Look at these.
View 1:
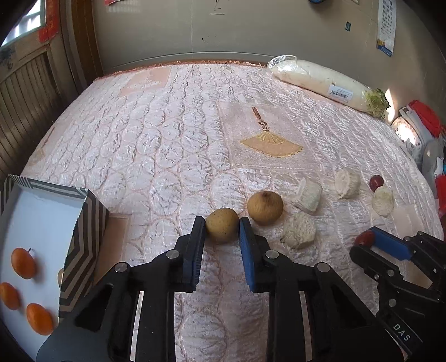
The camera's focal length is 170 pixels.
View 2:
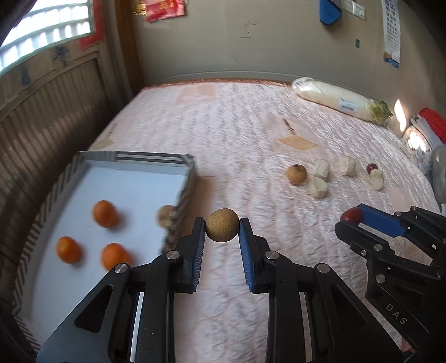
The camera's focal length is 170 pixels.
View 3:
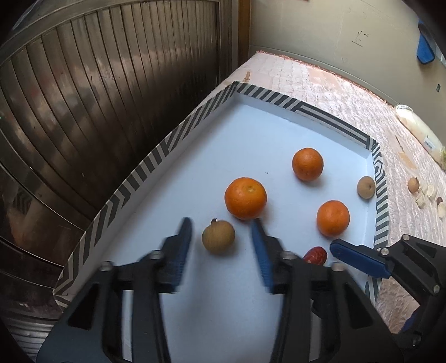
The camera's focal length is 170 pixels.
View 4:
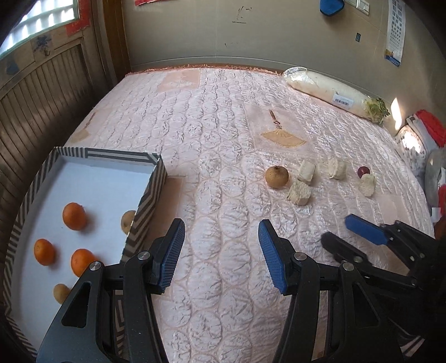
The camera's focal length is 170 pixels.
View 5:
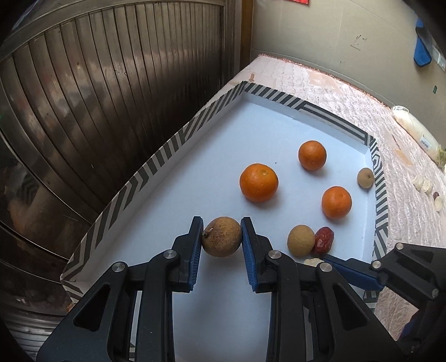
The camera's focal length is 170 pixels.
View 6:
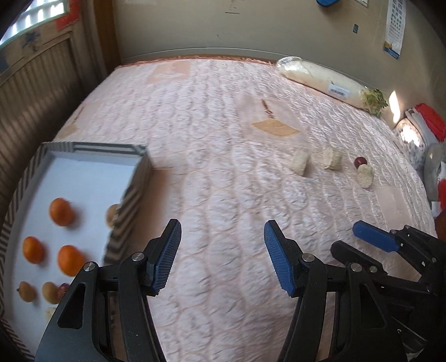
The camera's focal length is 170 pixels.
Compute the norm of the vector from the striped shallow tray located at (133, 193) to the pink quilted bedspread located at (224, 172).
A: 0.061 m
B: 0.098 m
B
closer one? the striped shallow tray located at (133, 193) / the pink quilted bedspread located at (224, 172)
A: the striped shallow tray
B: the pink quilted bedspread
A
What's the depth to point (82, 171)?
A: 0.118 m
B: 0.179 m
B
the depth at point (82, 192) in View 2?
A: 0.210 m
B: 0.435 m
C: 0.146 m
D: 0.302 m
A
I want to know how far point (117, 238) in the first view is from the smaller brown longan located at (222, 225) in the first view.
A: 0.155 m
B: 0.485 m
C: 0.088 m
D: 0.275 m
C
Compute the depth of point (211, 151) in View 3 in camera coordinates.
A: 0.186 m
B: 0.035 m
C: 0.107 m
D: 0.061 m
A
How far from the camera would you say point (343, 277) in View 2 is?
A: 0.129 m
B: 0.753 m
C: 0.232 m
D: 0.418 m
A
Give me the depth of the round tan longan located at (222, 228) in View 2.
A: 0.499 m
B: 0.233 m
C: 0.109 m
C
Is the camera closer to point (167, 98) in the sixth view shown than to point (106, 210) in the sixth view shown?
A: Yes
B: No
B
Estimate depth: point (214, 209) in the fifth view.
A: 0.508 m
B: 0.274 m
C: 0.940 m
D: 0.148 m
D
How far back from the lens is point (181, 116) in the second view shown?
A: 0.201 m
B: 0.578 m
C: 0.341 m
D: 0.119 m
C
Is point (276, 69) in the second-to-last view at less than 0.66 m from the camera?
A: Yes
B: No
A
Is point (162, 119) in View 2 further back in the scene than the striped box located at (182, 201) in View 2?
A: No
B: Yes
B
